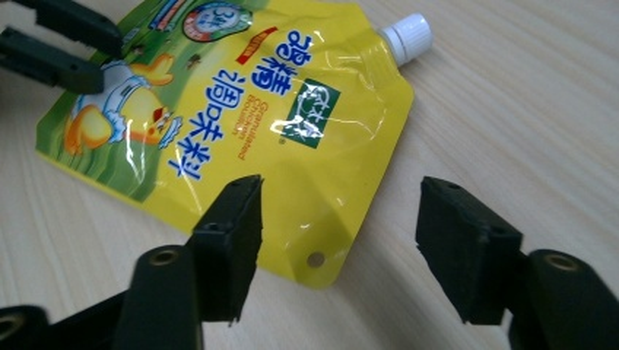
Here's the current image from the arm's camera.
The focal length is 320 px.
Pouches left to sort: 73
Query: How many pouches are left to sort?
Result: There are 73 pouches left to sort.
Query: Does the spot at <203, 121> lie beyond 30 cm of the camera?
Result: No
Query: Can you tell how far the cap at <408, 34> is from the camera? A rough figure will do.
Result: I'd say 16 cm.
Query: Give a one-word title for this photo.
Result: Seasoning
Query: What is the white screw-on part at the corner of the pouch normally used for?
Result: It is used to close the spout and keep the contents sealed inside.
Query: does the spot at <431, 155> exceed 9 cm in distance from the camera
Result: Yes
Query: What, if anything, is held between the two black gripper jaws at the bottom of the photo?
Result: Nothing is gripped between those two jaws.
